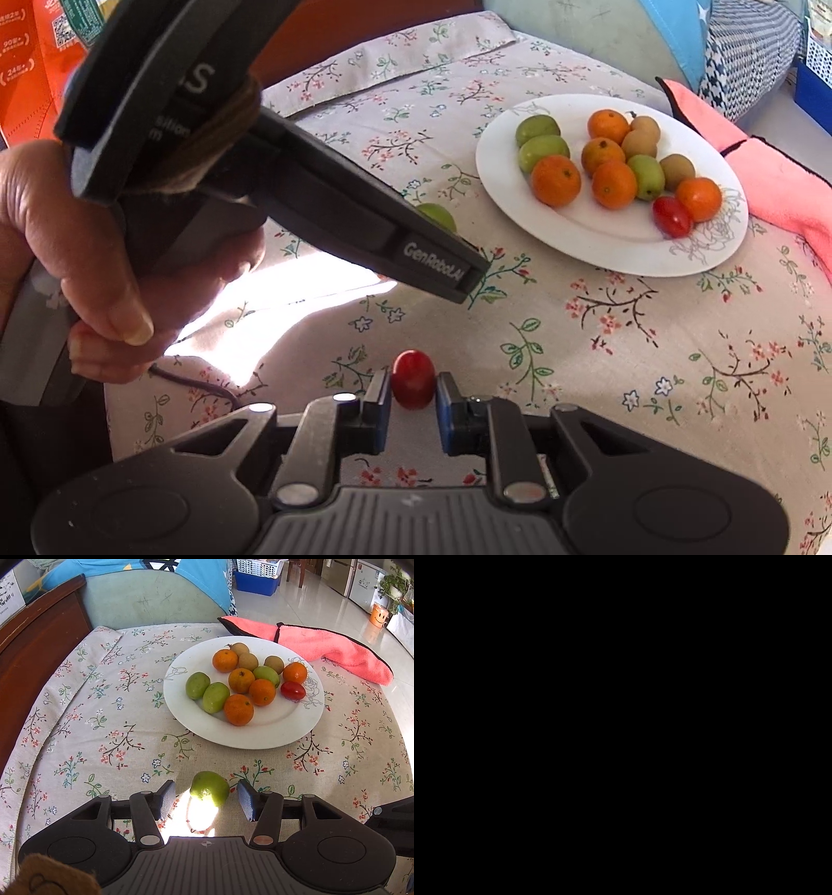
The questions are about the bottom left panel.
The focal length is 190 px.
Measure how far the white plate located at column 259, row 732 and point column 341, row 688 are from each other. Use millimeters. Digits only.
178
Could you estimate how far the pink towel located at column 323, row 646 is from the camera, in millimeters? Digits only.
241
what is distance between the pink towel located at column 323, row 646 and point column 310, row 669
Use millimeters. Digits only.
62
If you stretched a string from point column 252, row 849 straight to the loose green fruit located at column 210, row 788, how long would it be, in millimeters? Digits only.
93
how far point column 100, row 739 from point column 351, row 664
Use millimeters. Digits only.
408
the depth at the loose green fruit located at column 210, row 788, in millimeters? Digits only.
148
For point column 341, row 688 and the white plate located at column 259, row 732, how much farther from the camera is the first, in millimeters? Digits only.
49
